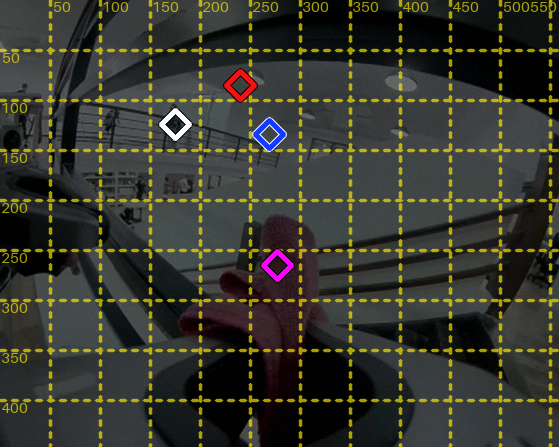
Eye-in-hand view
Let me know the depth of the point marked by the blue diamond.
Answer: 6.74 m.
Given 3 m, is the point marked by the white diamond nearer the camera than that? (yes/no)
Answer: No.
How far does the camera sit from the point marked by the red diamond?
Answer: 4.86 m.
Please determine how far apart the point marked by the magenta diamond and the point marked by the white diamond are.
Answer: 5.28 m.
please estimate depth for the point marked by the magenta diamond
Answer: 0.10 m.
